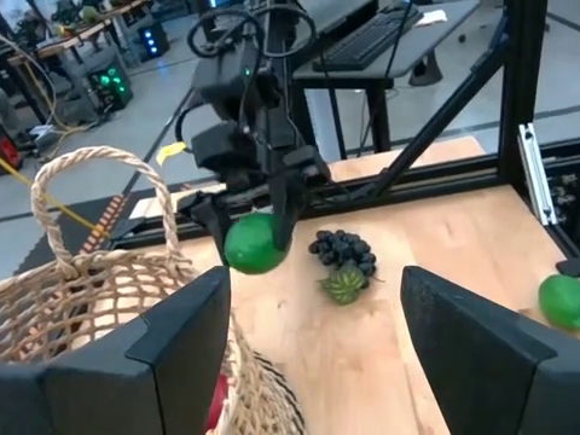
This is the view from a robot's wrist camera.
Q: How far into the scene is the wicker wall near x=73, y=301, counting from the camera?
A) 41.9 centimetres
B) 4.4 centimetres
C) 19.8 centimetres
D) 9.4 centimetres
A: A) 41.9 centimetres
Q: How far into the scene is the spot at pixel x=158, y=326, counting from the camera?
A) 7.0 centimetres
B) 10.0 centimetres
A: A) 7.0 centimetres
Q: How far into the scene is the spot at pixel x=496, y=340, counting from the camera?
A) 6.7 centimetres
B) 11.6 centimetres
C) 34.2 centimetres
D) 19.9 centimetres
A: A) 6.7 centimetres
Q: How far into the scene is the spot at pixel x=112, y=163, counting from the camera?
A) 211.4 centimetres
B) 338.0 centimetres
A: B) 338.0 centimetres
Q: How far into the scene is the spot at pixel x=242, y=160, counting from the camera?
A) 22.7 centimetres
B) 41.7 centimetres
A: B) 41.7 centimetres
